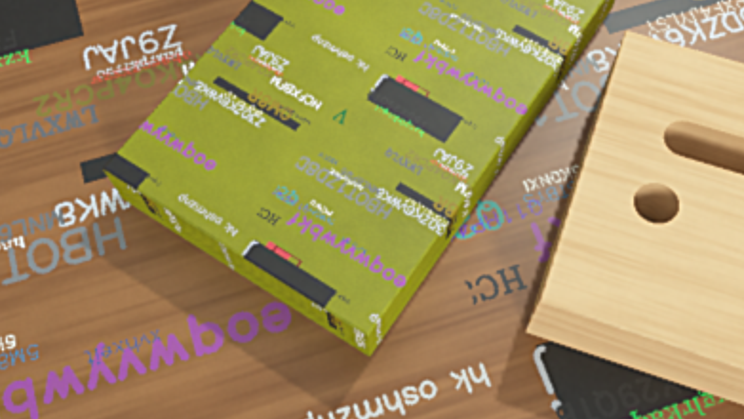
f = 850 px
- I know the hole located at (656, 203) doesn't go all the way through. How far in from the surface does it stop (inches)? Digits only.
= 0.9
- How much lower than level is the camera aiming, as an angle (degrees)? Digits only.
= 63
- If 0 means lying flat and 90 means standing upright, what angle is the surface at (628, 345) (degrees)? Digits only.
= 90
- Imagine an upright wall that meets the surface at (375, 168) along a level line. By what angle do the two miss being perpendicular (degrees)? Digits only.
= 0
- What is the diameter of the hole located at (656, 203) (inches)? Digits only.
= 0.6
